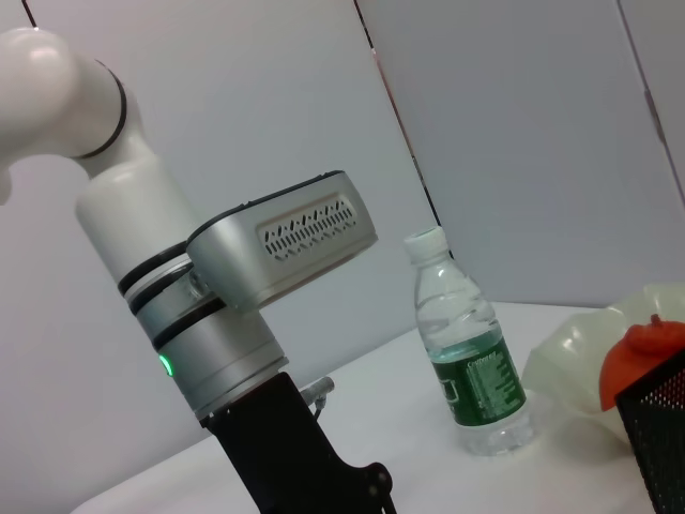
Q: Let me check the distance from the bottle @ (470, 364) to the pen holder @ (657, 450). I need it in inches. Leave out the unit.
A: 8.4
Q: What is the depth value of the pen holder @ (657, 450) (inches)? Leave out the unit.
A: 10.9
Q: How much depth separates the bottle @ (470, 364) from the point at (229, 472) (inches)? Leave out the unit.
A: 7.9
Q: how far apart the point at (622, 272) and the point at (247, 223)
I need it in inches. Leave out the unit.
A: 19.6
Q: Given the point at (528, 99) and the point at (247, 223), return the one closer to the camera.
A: point at (247, 223)
